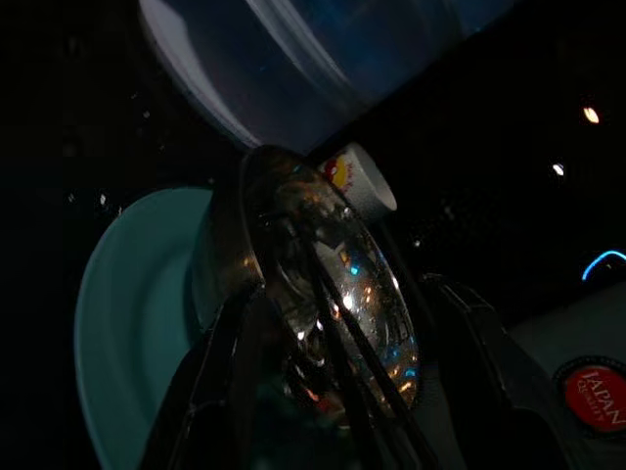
Of the point at (303, 128) and the point at (460, 33), the camera is closer to the point at (460, 33).
Measured in 3D, the distance from the point at (303, 128) to the point at (228, 284) is 0.297 m.
Between the point at (303, 24) and the point at (87, 384), the one that comes first in depth is the point at (87, 384).
Measured from the camera, the closer of the point at (228, 284) and the point at (82, 57) is the point at (228, 284).
The point at (298, 140) is at a depth of 0.405 m.
The Euclidean distance from the point at (87, 384) to the point at (460, 33) measures 0.352 m.
Measured in 3D, the distance from the point at (298, 140) to the point at (303, 24) is 0.116 m.
